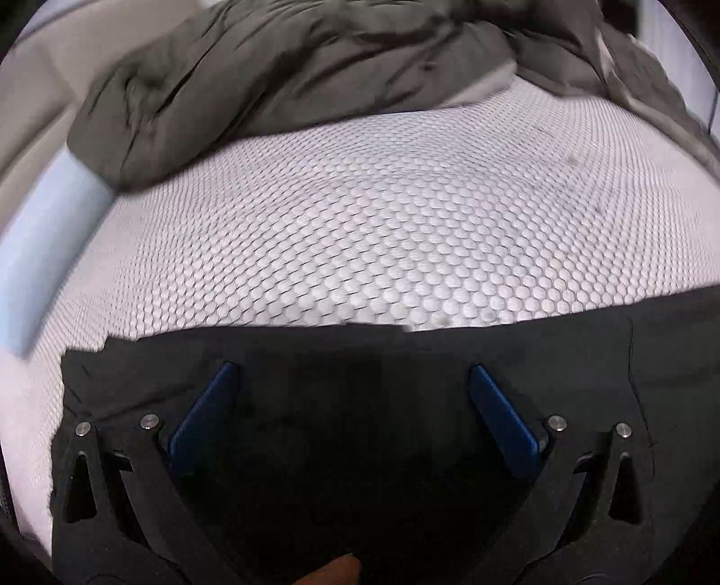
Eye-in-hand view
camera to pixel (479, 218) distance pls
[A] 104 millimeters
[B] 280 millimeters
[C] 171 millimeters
[C]

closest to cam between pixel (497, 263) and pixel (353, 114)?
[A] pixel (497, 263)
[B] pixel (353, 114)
[A]

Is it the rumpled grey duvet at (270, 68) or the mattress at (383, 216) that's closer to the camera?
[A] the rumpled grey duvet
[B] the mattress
[B]

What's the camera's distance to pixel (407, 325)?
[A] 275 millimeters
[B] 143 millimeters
[B]

